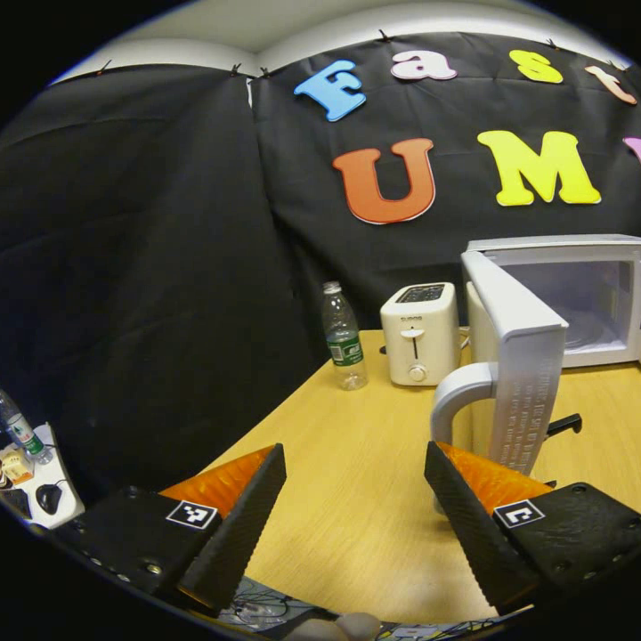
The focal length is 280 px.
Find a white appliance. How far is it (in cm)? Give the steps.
Position in the image: (418, 310)
Edges: (385, 339), (457, 330)
Apparent size = √((457 − 385)² + (339 − 330)²) = 73 px
Physical size ≈ 11.6 cm
Depth = focal length × physical size ÷ apparent size = 280 × 11.6 ÷ 73 = 44.5 cm
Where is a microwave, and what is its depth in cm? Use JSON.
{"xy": [576, 296], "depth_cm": 45.5}
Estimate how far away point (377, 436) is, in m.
0.36
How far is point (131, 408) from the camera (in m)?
0.54
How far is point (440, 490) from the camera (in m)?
0.11
